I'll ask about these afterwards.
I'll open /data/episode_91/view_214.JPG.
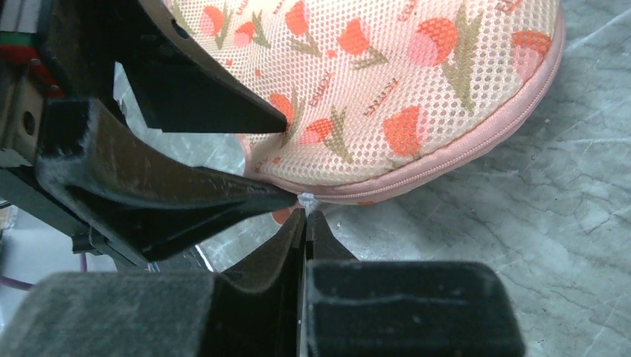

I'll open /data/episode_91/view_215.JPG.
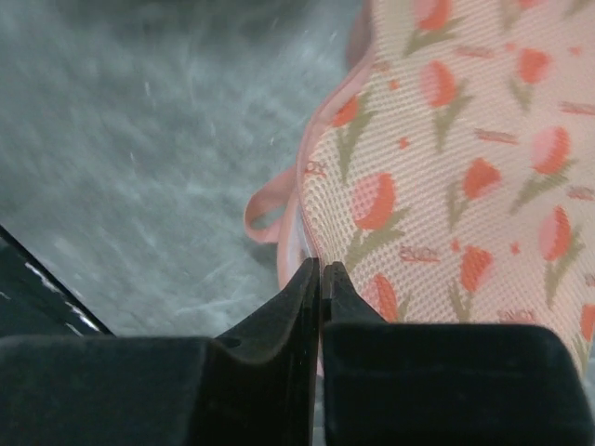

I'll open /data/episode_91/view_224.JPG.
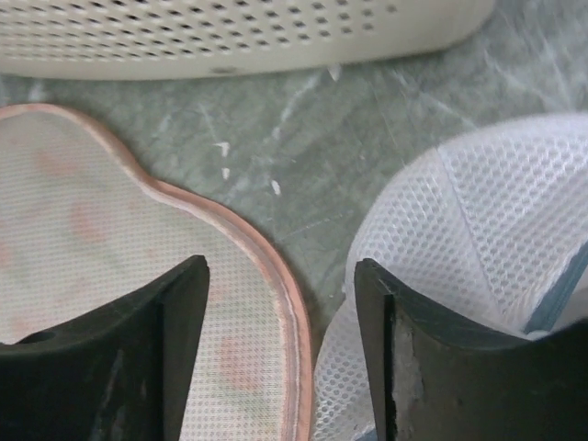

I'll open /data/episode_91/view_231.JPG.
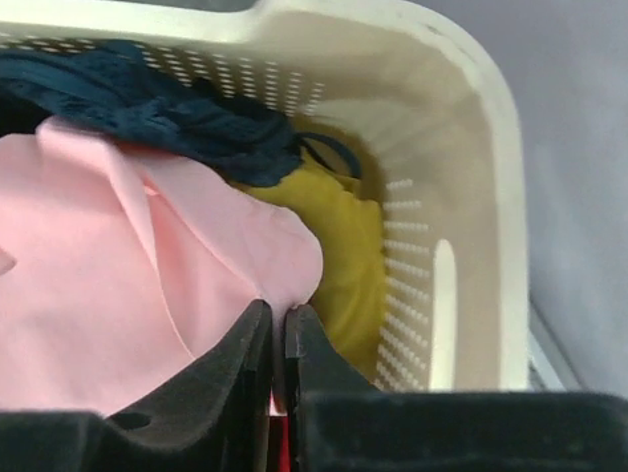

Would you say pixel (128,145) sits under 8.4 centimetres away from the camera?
No.
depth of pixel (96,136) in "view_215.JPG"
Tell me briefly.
The camera is separated from pixel (96,136) in "view_215.JPG" by 25.7 centimetres.
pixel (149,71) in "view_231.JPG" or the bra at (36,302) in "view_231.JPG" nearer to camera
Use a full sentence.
Out of pixel (149,71) in "view_231.JPG" and the bra at (36,302) in "view_231.JPG", closest to the camera is the bra at (36,302) in "view_231.JPG".
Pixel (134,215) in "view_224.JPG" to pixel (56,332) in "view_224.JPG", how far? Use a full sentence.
A string stretched from pixel (134,215) in "view_224.JPG" to pixel (56,332) in "view_224.JPG" would measure 16.4 centimetres.
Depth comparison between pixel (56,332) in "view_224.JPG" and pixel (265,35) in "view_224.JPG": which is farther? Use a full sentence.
Comparing pixel (56,332) in "view_224.JPG" with pixel (265,35) in "view_224.JPG", the object at greater depth is pixel (265,35) in "view_224.JPG".
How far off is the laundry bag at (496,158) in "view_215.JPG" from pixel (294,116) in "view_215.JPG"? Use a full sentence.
The distance separating pixel (294,116) in "view_215.JPG" and the laundry bag at (496,158) in "view_215.JPG" is roughly 12.4 centimetres.
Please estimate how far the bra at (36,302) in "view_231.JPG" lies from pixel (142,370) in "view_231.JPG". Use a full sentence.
The bra at (36,302) in "view_231.JPG" and pixel (142,370) in "view_231.JPG" are 4.0 centimetres apart.
